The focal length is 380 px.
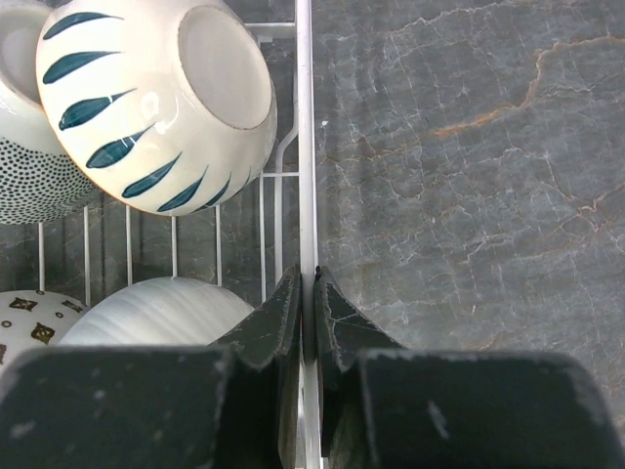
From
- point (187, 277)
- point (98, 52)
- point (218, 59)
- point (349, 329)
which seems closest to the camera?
point (349, 329)

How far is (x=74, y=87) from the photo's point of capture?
0.14 metres

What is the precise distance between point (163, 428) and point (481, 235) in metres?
0.29

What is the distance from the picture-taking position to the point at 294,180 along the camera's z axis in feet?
0.90

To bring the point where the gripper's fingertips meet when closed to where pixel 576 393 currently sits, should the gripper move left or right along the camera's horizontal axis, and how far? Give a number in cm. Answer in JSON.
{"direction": "right", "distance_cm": 2.5}

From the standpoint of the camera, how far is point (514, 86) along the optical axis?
286 millimetres

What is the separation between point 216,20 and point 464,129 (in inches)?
7.80

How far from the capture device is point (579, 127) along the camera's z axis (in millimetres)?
287

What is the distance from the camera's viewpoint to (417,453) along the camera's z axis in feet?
0.10

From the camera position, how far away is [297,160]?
27.5 centimetres

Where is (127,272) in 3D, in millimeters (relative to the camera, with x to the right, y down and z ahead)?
(-131, 26, 269)

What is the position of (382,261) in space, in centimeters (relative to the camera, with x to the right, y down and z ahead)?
(5.1, 1.9, 27.8)

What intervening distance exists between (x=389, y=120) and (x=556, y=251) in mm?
159

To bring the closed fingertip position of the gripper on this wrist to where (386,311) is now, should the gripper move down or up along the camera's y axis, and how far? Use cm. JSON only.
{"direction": "down", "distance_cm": 3.8}

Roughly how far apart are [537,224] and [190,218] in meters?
0.26

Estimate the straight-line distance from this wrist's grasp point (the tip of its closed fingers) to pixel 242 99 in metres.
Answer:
0.08

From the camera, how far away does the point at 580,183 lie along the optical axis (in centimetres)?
28.6

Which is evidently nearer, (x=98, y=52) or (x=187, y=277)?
(x=98, y=52)

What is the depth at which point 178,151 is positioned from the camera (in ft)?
0.49

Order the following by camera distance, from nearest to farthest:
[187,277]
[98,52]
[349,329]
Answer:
[349,329], [98,52], [187,277]

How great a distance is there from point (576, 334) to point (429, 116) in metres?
0.20

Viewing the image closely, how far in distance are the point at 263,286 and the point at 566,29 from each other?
30.1 cm

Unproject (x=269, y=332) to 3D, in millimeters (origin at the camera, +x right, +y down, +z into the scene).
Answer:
(-10, 21, 84)

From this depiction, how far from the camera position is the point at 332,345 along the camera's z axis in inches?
2.98

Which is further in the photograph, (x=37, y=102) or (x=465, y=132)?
(x=465, y=132)

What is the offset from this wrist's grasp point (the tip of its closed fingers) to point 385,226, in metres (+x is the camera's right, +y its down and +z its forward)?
(0.055, -0.024, 0.129)
